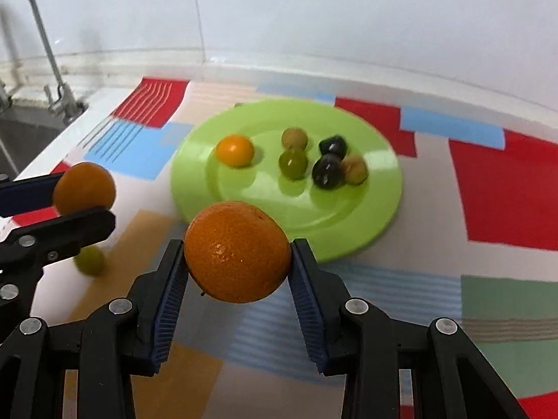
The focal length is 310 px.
Which way, right or left in the camera's view, would the orange seen at (237, 252) move if kicked on the side turned away from the tap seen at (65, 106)? Left.
If this scene were split into depth-ordered layers for compositing, would the layer for the tap sit below the layer for the yellow fruit seen at (234, 149)? Yes.
If the yellow fruit seen at (234, 149) and the tap traded places in a tray, with the yellow fruit seen at (234, 149) moving to where the tap is, which way in the image would the yellow fruit seen at (234, 149) move, left or right? Left.
If the items were numbered upward starting from the bottom of the picture, which of the orange seen at (237, 252) or the yellow fruit seen at (234, 149) gets the smaller number? The orange.
